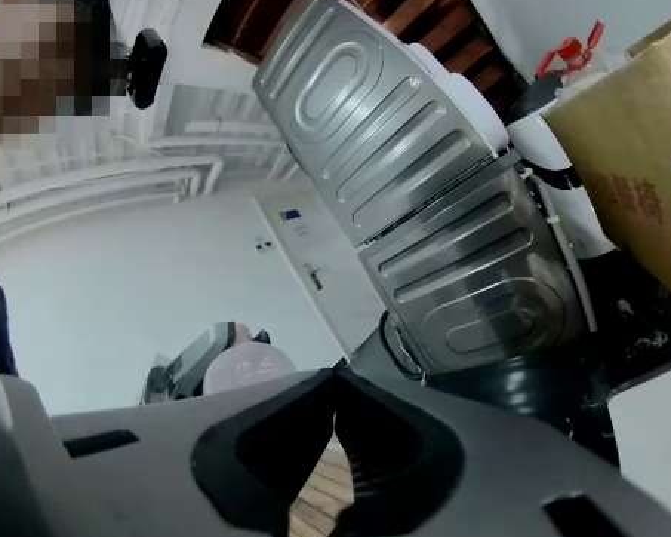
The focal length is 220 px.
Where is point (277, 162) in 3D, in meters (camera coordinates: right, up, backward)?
(-0.668, 1.209, -2.362)

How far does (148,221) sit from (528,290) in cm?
237.5

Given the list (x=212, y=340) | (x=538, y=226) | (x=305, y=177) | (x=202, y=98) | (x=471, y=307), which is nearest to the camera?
(x=212, y=340)

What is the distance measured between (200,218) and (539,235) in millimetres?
2293

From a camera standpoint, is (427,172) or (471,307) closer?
(427,172)

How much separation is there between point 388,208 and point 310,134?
1.176 feet

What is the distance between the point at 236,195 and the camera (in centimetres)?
220.8

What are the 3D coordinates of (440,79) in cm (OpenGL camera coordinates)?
(26.2, 46.6, -41.6)

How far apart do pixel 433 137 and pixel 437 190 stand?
0.431ft

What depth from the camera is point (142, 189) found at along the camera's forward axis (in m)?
1.52

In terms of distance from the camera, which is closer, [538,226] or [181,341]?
[538,226]

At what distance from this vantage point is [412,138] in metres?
0.49

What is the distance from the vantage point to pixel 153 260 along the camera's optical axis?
1487 millimetres

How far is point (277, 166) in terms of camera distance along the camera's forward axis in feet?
7.97

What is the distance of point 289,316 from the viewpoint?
2041 mm

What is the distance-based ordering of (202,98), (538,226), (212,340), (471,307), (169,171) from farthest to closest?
(169,171) → (202,98) → (471,307) → (538,226) → (212,340)

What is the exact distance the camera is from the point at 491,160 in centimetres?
41.1

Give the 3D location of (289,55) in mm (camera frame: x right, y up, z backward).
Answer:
(-162, 730, -577)

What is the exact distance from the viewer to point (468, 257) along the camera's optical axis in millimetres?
512

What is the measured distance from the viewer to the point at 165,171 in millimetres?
1483

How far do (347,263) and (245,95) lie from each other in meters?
2.11

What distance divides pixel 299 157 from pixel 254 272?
149.6 cm

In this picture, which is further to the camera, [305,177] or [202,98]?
[305,177]
